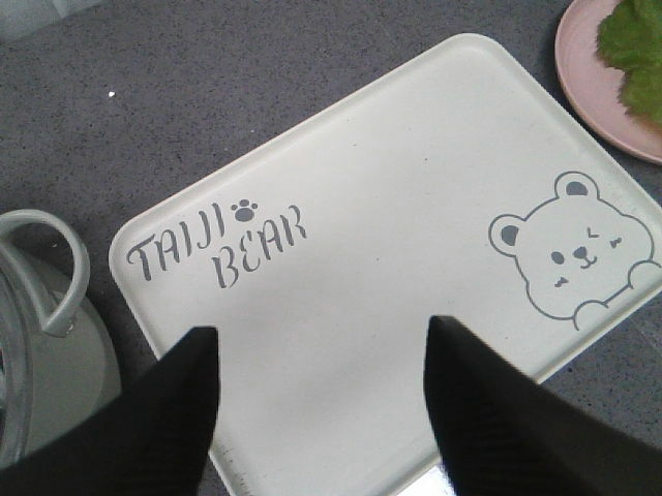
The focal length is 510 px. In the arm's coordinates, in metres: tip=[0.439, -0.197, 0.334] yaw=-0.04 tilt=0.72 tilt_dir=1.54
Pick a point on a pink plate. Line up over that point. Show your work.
Pink plate: at (592, 83)
Spot straight below the gripper: (314, 390)
Offset right in the image ≈ 0.239 m
Offset up in the image ≈ 0.254 m
Image right, in the arm's axes = (cos(yaw), sin(yaw)) = (cos(-0.04), sin(-0.04)) = (0.999, -0.040)
Image up, in the arm's axes = (-sin(yaw), cos(yaw)) = (0.040, 0.999)
Move = offset right × image right + offset up × image up = 0.239 × (0.999, -0.040) + 0.254 × (0.040, 0.999) = (0.249, 0.244) m
Target = tip + move = (0.439, -0.197) + (0.249, 0.244) = (0.688, 0.047) m
Length of the move = √(0.249² + 0.244²) = 0.349 m
Already lined up (within 0.02 m)? 0.349 ≥ 0.02, so no
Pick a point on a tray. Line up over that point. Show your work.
Tray: at (445, 191)
Spot straight below the gripper: (314, 390)
Offset right in the image ≈ 0.105 m
Offset up in the image ≈ 0.153 m
Image right, in the arm's axes = (cos(yaw), sin(yaw)) = (cos(-0.04), sin(-0.04)) = (0.999, -0.040)
Image up, in the arm's axes = (-sin(yaw), cos(yaw)) = (0.040, 0.999)
Move = offset right × image right + offset up × image up = 0.105 × (0.999, -0.040) + 0.153 × (0.040, 0.999) = (0.111, 0.149) m
Target = tip + move = (0.439, -0.197) + (0.111, 0.149) = (0.550, -0.048) m
Length of the move = √(0.111² + 0.149²) = 0.186 m
Already lined up (within 0.02 m)? 0.186 ≥ 0.02, so no
